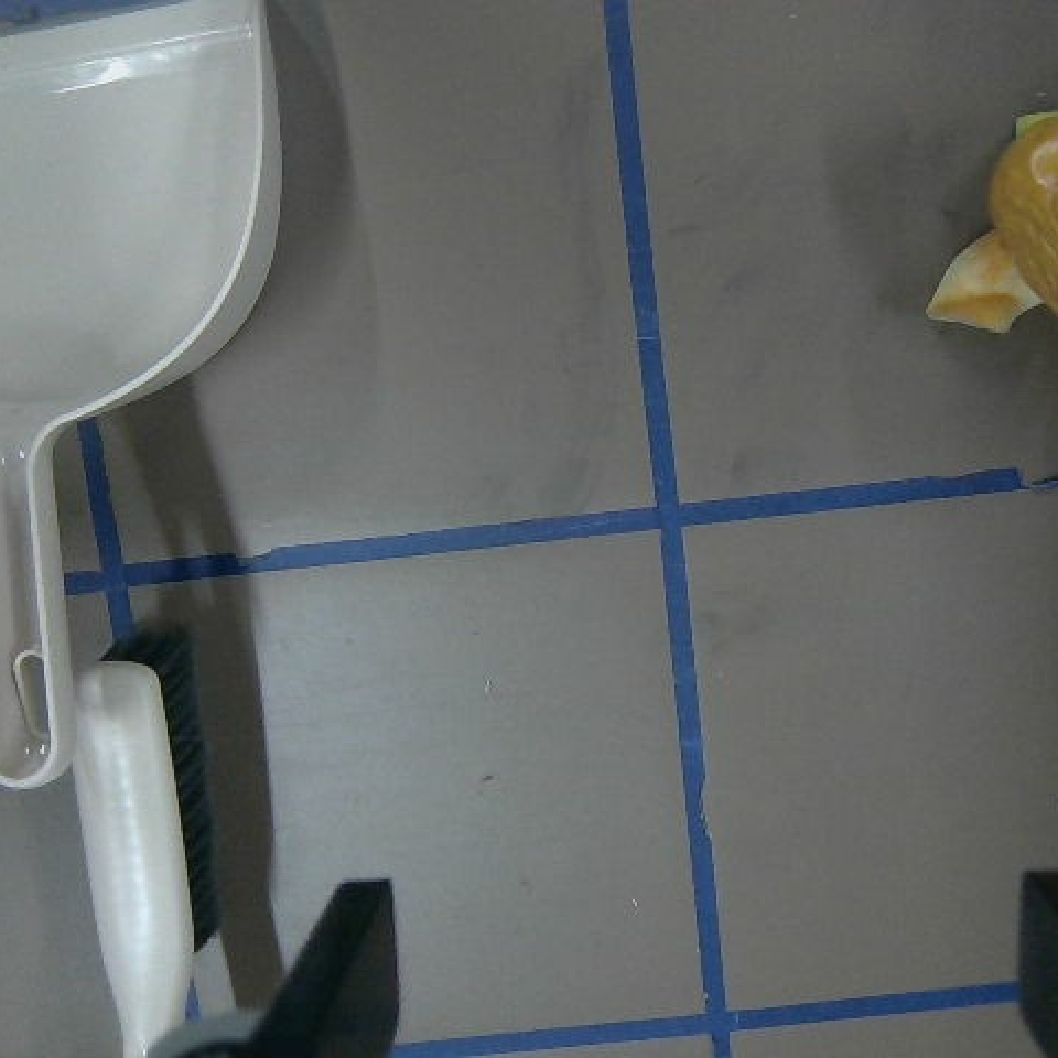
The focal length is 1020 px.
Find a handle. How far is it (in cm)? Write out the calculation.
Pixel: (23, 682)
Endpoints: (0, 438), (23, 788)
Size in the image = √((23 − 0)² + (788 − 438)²) = 351 px
Actual size ≈ 12.8 cm
Depth = focal length × actual size ÷ size in the image = 1020 × 12.8 ÷ 351 = 37.2 cm
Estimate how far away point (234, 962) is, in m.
0.460
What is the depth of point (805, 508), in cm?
44.1
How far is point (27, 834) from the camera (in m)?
0.454
